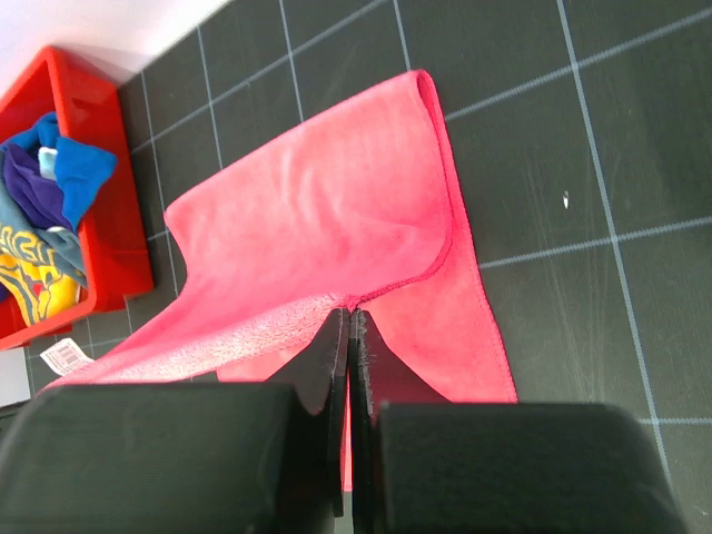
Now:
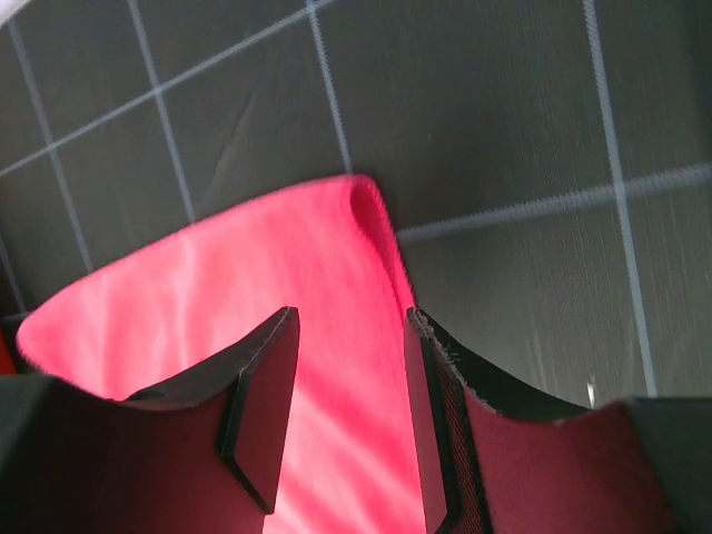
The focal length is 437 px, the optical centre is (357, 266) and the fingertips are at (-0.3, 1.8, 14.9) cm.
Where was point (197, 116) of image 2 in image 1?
[315, 65]
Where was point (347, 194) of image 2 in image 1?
[414, 79]
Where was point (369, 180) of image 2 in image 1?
[427, 73]
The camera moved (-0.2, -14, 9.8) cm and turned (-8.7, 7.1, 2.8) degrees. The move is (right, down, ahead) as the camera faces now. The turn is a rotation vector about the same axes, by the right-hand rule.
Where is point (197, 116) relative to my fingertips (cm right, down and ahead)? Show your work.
Same point in image 1: (315, 65)
Lens distortion: small
Without the rotation = (315, 65) rotated by (8.7, -7.1, -2.8) degrees = (240, -24)
Disparity in y = -24 - 116 = -140 px
Pixels from centre = -24 - 266 = -290 px
Depth = (focal length * move down - pixels from centre * move ahead) / disparity = (437 * (-14) - (-290) * 9.8) / (-140) = (-6118 - (-2842)) / (-140) = -3276 / (-140) = 23.4 cm
Right of the camera = (x - centre x) * depth / focal length = (197 - 357) * 23.4 / 437 = -8.6 cm
Down from the camera = (y - centre y) * depth / focal length = (116 - 266) * 23.4 / 437 = -8.0 cm
From the fingertips = (right, down, depth) - fingertips = (-8.6, -8.0, 23.4) - (-0.3, 1.8, 14.9) = (-8.3, -9.8, 8.5) cm
Between the fingers? no
